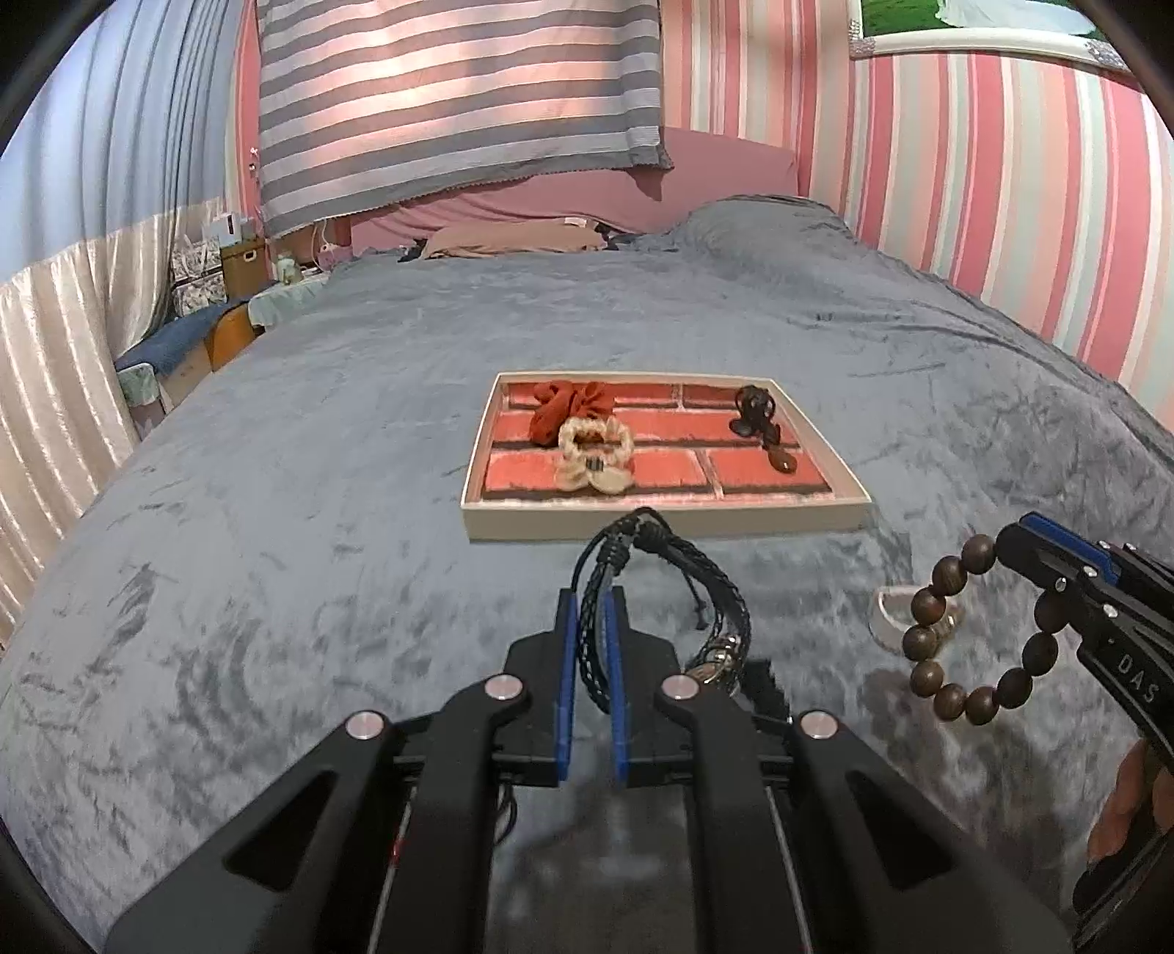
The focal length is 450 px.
- Can you tell how far the orange scrunchie at x=564, y=398 is from the camera?
A) 0.218 meters
B) 0.415 meters
- B
- Does the cream scrunchie at x=601, y=465 measure less than 0.03 meters from side to side?
A) Yes
B) No
- B
- What's the 3D distance the tray at x=715, y=485 to the grey plush bed cover at x=275, y=571?
A) 0.380 meters
B) 0.193 meters
- A
